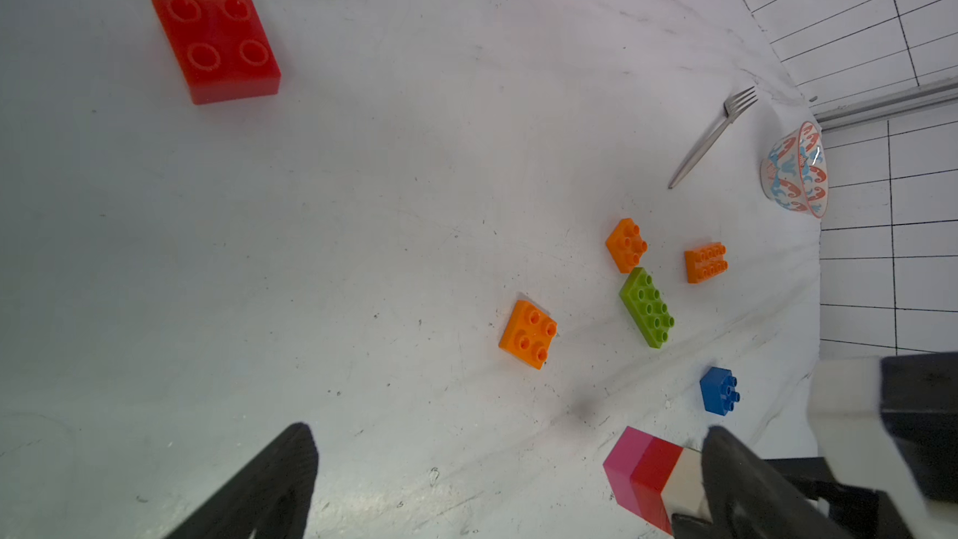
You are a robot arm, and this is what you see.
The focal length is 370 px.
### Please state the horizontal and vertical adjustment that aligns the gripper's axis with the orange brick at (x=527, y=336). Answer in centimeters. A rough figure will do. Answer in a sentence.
Go 1 cm right and 7 cm down.

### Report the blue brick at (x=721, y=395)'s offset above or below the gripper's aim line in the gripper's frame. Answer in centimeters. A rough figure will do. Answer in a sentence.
Move the gripper 21 cm down.

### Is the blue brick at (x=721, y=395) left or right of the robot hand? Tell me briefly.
The blue brick at (x=721, y=395)? right.

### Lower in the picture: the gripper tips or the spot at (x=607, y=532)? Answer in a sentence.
In the picture, the spot at (x=607, y=532) appears lower than the gripper tips.

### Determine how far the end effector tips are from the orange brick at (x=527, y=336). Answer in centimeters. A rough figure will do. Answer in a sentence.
It measures 14 cm.

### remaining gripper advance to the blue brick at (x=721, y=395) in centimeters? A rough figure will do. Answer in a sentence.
It's 20 cm.

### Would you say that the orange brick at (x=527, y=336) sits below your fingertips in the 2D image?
No.

